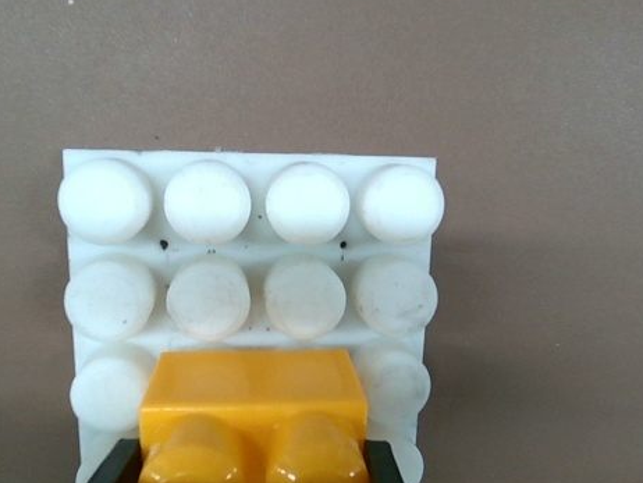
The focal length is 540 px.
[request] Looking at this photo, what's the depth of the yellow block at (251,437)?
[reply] approximately 5.7 in
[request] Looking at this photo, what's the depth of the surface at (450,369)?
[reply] approximately 8.4 in
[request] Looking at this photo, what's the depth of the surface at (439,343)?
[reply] approximately 8.3 in
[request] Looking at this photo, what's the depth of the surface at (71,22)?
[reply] approximately 6.7 in
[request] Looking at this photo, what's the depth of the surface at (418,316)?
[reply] approximately 7.1 in
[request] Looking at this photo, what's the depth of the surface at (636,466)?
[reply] approximately 9.2 in
